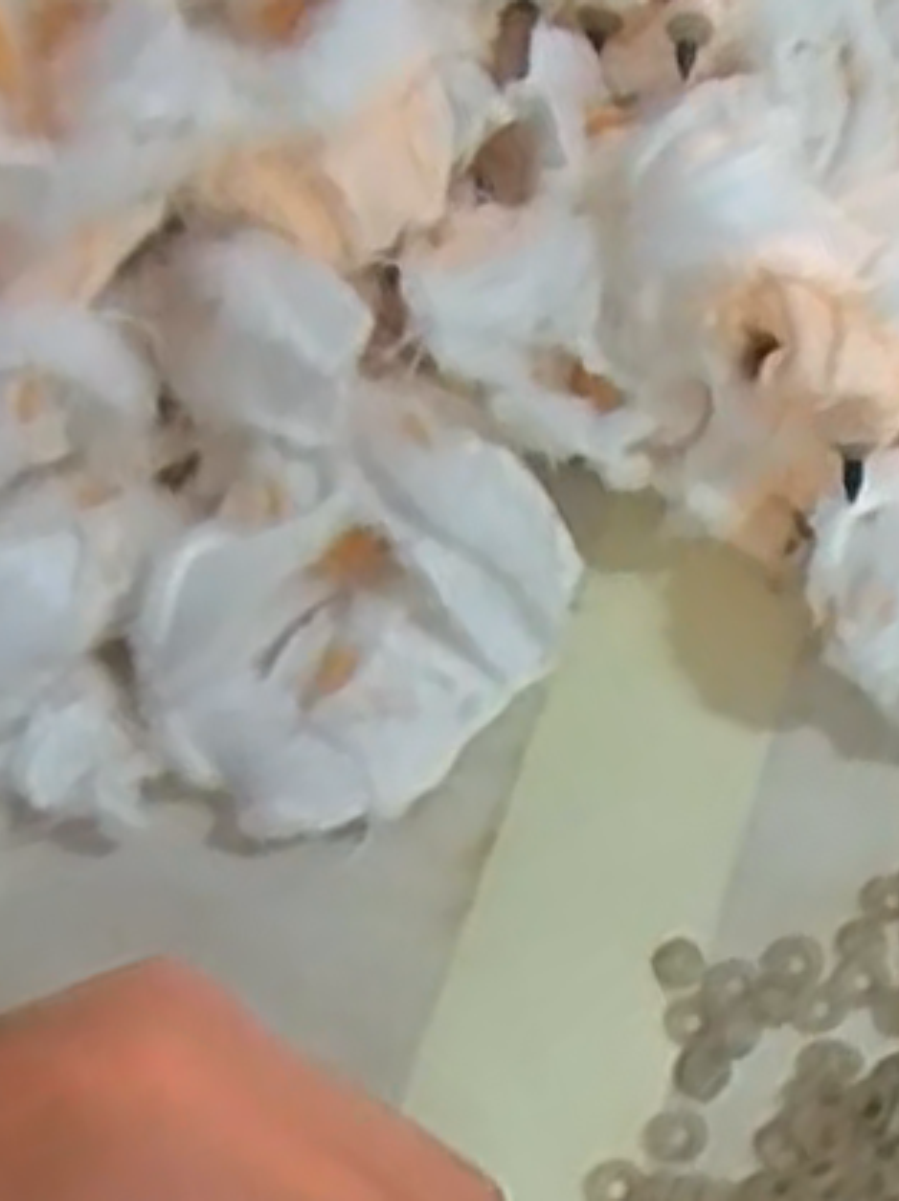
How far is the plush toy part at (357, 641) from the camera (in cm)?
33.6
